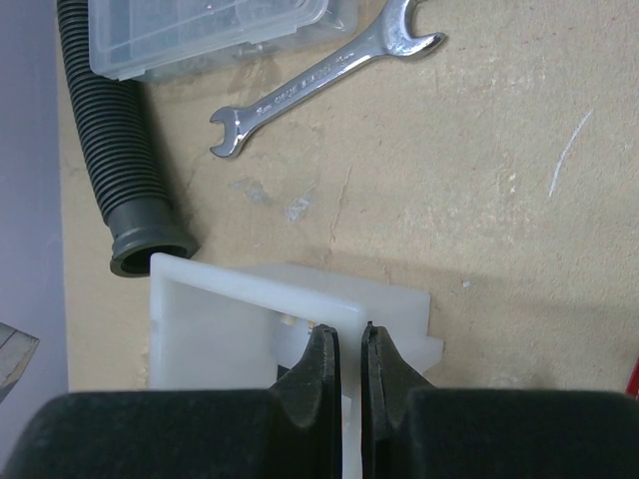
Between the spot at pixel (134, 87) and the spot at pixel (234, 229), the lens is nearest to the spot at pixel (234, 229).
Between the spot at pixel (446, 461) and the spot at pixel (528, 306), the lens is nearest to the spot at pixel (446, 461).
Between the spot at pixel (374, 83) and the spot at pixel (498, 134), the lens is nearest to the spot at pixel (498, 134).
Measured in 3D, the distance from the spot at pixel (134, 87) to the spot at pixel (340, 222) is 21.6 cm.
